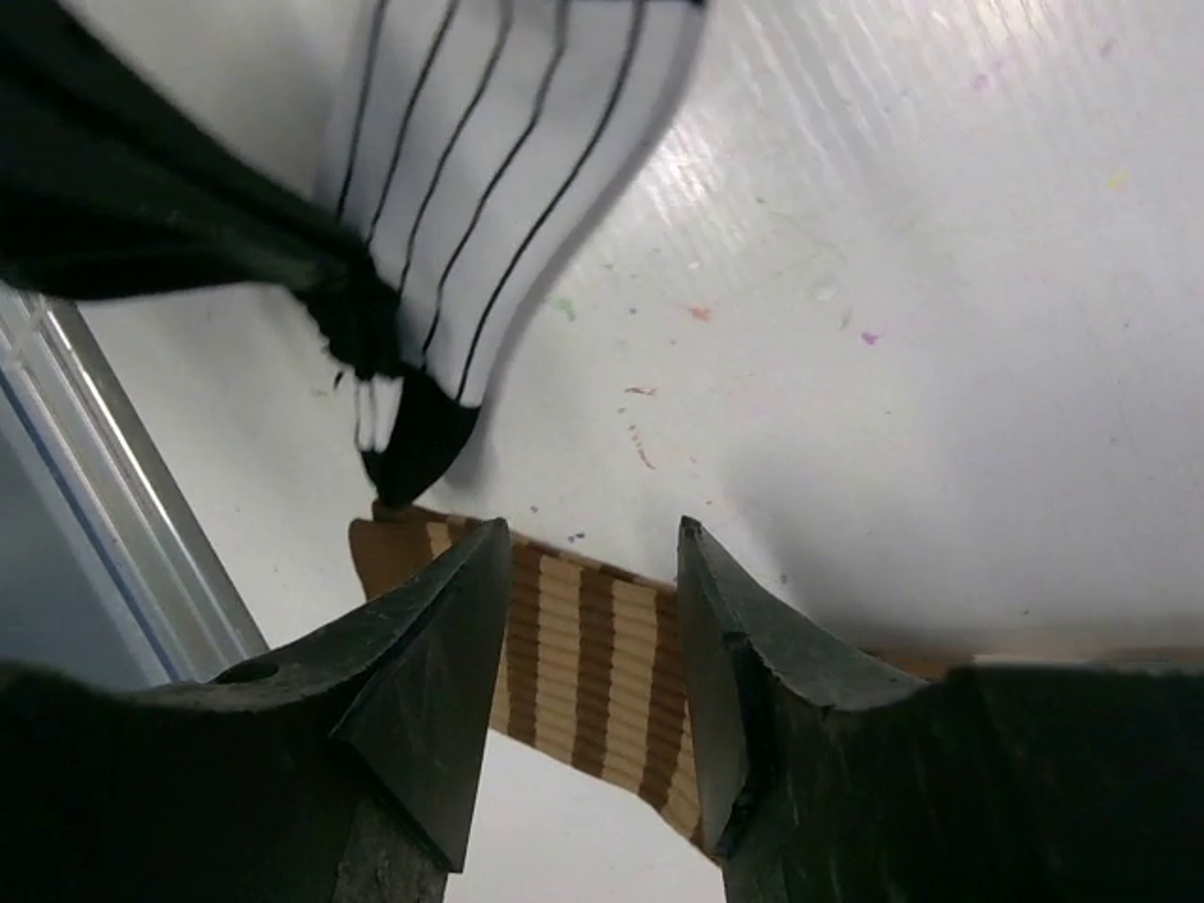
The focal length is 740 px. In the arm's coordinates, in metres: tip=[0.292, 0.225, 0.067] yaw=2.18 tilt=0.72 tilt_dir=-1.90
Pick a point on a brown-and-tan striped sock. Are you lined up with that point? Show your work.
Brown-and-tan striped sock: at (591, 678)
Spot straight below the gripper: (697, 458)
Offset right in the picture: about -0.030 m
Offset up in the picture: about -0.074 m
Picture right, in the arm's axes = (cos(yaw), sin(yaw)) = (cos(2.18), sin(2.18)) = (-0.572, 0.820)
Picture up, in the arm's axes = (-sin(yaw), cos(yaw)) = (-0.820, -0.572)
Move = offset right * picture right + offset up * picture up = -0.030 * (-0.572, 0.820) + (-0.074) * (-0.820, -0.572) = (0.078, 0.018) m
New position = tip + move = (0.292, 0.225) + (0.078, 0.018) = (0.370, 0.243) m
Distance to move = sqrt(0.078^2 + 0.018^2) = 0.080 m
Lined up (within 0.02 m)? 0.080 >= 0.02, so no
